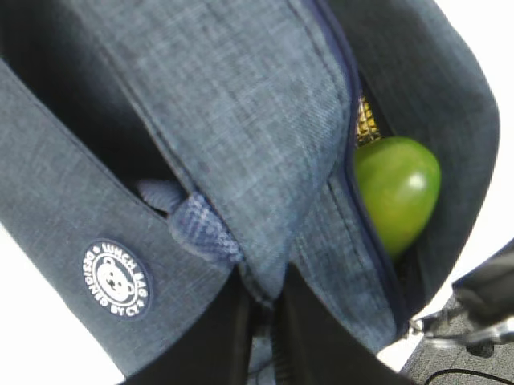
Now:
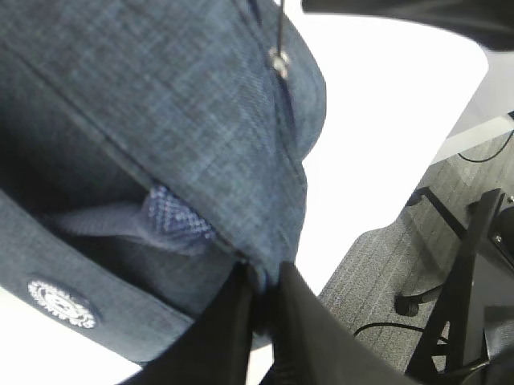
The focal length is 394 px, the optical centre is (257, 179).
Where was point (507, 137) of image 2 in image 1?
out of view
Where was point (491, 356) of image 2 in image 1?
out of view
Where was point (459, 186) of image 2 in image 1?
out of view
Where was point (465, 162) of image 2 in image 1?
out of view
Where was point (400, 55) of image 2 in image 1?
[509, 76]
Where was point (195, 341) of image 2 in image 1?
on the gripper
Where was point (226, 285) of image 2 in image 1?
on the gripper
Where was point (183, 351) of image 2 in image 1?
on the gripper
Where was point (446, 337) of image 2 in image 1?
out of view
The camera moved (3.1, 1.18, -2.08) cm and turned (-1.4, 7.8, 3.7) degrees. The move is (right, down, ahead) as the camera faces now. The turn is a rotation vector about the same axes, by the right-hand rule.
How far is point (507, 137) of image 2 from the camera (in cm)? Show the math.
Same point in image 1: out of view, so can't triangulate
Depth by eye ≈ 165.8 cm
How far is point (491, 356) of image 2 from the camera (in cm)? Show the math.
Same point in image 1: out of view, so can't triangulate
Depth by eye ≈ 38.3 cm
